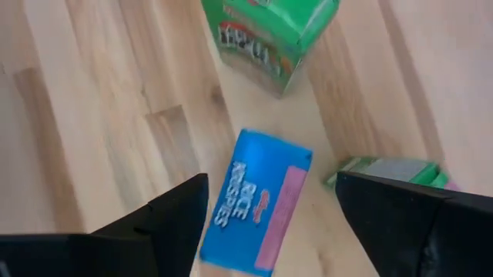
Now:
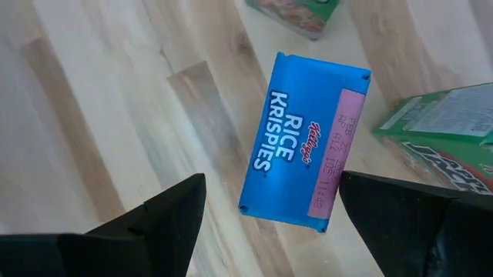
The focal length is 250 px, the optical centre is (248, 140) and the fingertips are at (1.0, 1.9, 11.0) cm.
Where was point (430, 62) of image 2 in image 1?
[374, 127]
